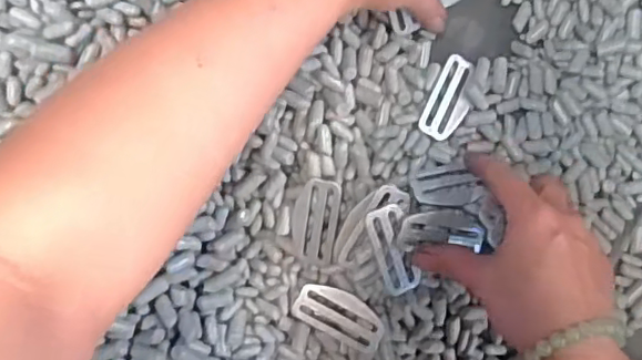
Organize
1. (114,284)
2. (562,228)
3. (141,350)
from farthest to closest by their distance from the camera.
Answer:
(141,350)
(562,228)
(114,284)

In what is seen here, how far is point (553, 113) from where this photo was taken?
0.414 meters

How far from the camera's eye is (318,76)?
1.320ft

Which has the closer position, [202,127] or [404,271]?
[202,127]

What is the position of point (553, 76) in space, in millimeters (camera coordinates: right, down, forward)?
(158, -70, 419)

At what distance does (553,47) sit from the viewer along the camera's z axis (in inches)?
16.41

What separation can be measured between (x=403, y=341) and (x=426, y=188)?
111mm

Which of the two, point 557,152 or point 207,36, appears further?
point 557,152

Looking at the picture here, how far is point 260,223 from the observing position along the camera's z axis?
16.79 inches

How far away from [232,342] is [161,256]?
0.504 feet

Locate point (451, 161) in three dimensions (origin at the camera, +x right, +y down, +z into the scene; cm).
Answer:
(8.7, -1.3, 41.8)

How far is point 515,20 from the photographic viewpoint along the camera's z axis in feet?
1.392

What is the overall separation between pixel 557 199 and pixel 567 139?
0.233 feet

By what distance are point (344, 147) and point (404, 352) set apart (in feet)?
0.490

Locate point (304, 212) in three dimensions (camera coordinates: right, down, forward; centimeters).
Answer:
(-0.9, 1.9, 41.6)

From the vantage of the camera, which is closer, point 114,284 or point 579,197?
point 114,284

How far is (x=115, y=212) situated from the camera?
250mm

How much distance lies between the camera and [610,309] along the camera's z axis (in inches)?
13.02

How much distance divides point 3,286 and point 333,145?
0.224 m

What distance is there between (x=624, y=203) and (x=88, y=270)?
0.347m

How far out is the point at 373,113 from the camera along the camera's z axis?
41.7cm

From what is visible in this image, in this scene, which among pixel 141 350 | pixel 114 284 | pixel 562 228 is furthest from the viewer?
pixel 141 350

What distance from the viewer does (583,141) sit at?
41.7 centimetres
